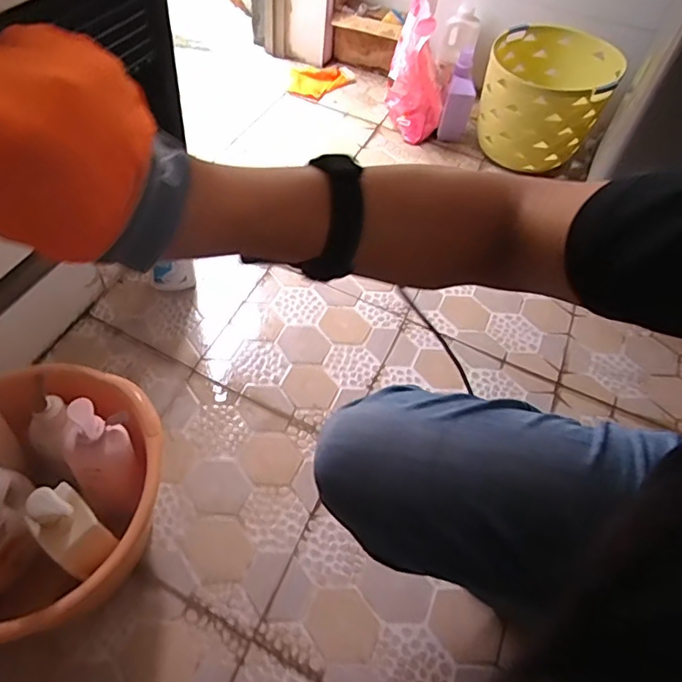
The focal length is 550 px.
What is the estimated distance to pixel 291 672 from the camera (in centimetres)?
79.6

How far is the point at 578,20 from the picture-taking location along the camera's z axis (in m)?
1.37

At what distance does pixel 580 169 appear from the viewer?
1.48 m

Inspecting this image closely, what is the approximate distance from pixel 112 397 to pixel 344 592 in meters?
0.43

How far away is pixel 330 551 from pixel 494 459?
1.398 ft

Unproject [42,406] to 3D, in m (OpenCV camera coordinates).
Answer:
(-0.401, 0.085, 0.729)

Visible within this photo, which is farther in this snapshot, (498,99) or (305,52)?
(305,52)

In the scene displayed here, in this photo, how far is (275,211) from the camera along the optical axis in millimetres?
321

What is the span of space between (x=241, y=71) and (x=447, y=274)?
168.1 cm

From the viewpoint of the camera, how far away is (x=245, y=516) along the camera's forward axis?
2.946ft

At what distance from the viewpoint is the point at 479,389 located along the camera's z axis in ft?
3.47

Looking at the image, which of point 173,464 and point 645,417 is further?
point 645,417

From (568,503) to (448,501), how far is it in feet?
0.34

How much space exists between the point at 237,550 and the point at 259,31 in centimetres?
152.3

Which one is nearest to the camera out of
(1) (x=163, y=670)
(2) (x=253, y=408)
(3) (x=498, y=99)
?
(1) (x=163, y=670)

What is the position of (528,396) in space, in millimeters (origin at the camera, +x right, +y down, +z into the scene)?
(339, 93, 1065)

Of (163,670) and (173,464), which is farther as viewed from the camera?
(173,464)

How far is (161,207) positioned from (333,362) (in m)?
0.81

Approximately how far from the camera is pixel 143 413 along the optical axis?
30.78 inches

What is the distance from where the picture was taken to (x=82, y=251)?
25.8 centimetres

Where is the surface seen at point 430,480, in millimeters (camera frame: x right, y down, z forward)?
(82, 126, 550)

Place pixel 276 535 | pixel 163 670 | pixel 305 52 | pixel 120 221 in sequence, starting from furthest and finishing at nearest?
pixel 305 52, pixel 276 535, pixel 163 670, pixel 120 221

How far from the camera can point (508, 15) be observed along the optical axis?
141.2 cm
